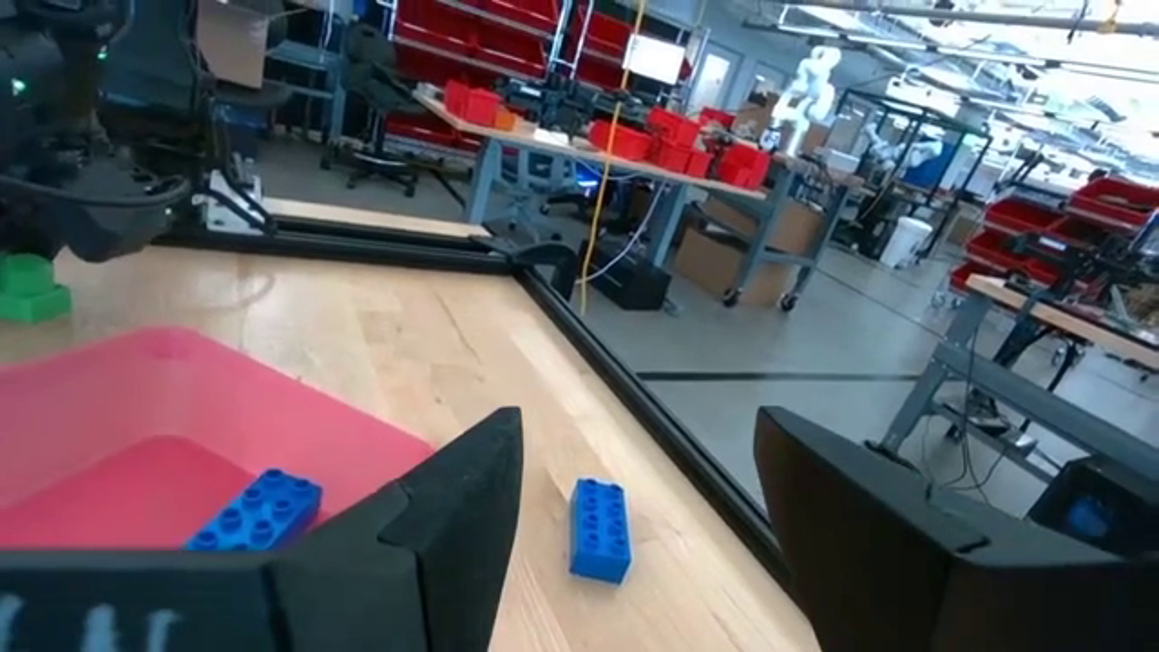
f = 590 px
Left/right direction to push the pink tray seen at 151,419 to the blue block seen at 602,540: right.
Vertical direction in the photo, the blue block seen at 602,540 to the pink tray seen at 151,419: up.
